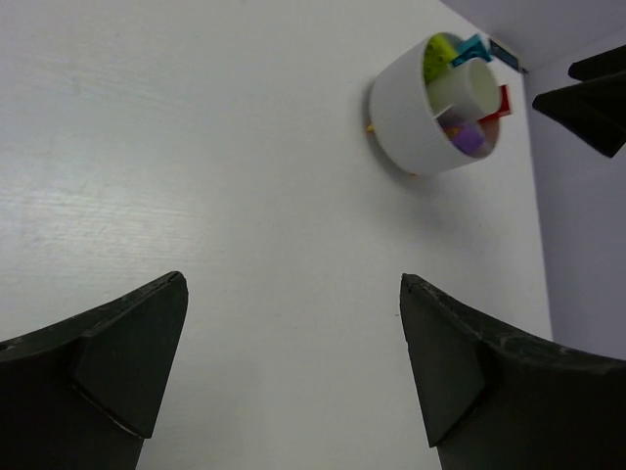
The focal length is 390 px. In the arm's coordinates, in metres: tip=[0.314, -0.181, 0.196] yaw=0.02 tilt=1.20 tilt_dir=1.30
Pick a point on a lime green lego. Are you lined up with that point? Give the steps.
Lime green lego: pixel (440, 53)
Where the gripper would land, going straight down: (156, 302)
Error right in the image ≈ 0.236 m
Error up in the image ≈ 0.263 m
Image right, in the arm's axes = (cos(yaw), sin(yaw)) = (cos(0.02), sin(0.02)) = (1.000, 0.020)
Image up, in the arm's axes = (-sin(yaw), cos(yaw)) = (-0.020, 1.000)
Move = error right * image right + error up * image up = 0.236 * (1.000, 0.020) + 0.263 * (-0.020, 1.000) = (0.231, 0.268) m
New position = tip + move = (0.314, -0.181) + (0.231, 0.268) = (0.545, 0.087) m
Distance to move = sqrt(0.231^2 + 0.268^2) = 0.354 m
Lined up (within 0.02 m)? 0.354 >= 0.02, so no
